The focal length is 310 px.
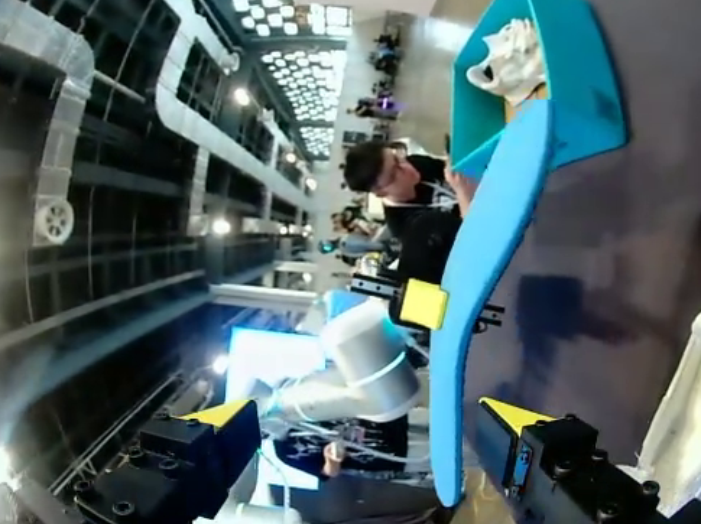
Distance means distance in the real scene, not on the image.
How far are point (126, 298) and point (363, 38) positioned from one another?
25.320 ft

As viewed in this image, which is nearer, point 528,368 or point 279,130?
point 528,368

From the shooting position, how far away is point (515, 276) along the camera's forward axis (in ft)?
1.813

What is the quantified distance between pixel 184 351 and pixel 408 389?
6.723 meters

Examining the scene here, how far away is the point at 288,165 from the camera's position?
7673 mm

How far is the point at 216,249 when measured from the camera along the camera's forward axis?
22.018 feet

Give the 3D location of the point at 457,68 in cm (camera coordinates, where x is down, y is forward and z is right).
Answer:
(-47.1, 58.9, 24.3)

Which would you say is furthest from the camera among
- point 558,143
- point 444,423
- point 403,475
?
point 403,475

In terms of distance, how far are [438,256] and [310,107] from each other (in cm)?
810.7

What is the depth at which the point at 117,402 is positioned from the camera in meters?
3.653

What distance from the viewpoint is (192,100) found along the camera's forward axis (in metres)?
5.129

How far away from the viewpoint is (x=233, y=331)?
183.8cm

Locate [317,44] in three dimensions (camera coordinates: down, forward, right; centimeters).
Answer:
(-539.9, 605.5, -89.2)

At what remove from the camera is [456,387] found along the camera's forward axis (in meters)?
0.132

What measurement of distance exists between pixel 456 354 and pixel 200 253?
727.5 centimetres

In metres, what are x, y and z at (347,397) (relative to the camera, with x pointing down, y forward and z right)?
(0.207, 0.433, -0.006)

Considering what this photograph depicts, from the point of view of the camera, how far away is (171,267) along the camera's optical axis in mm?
5587

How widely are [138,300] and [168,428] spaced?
237.90 inches

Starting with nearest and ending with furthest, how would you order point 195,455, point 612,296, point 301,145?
point 195,455 < point 612,296 < point 301,145

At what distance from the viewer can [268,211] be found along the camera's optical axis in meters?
7.762

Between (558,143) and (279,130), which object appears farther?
(279,130)

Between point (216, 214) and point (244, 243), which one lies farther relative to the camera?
point (244, 243)

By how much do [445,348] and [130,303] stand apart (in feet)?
19.507
